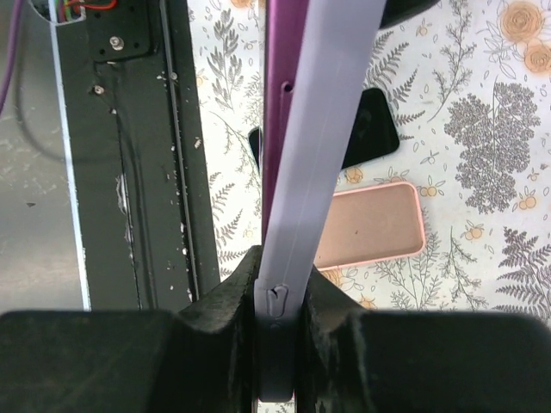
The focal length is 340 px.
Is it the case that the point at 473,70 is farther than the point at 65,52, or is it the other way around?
the point at 65,52

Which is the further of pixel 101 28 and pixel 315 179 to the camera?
pixel 101 28

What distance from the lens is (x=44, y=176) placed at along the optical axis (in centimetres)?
38.3

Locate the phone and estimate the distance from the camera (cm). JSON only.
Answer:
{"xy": [373, 129], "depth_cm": 33.9}

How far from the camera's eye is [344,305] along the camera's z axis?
80 millimetres

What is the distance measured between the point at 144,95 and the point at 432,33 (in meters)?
0.311

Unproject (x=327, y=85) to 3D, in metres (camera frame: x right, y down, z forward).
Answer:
(0.009, -0.023, 0.061)

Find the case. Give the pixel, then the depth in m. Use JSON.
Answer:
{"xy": [371, 225], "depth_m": 0.345}

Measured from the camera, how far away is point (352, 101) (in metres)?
0.062

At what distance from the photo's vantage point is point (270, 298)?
88 millimetres

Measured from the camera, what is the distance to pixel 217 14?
0.362m

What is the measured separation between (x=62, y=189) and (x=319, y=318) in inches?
15.94

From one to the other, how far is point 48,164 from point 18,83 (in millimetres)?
102

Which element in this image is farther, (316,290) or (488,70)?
(488,70)

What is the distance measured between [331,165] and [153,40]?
1.236 ft

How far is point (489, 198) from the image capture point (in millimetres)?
336

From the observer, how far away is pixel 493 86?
13.15 inches

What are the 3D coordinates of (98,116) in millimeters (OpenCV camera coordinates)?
(-201, -104, 373)

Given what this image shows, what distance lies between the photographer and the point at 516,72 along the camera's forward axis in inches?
13.05
